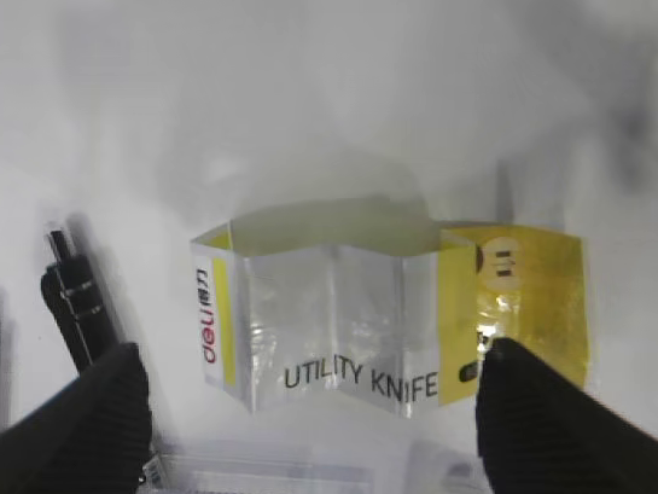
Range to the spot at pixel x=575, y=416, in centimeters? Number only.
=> 8.9
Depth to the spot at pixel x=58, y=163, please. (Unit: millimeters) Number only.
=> 168
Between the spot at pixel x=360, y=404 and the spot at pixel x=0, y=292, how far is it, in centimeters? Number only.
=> 11.4
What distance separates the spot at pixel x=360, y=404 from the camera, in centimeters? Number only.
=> 17.8
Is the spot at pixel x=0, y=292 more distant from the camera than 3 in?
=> yes
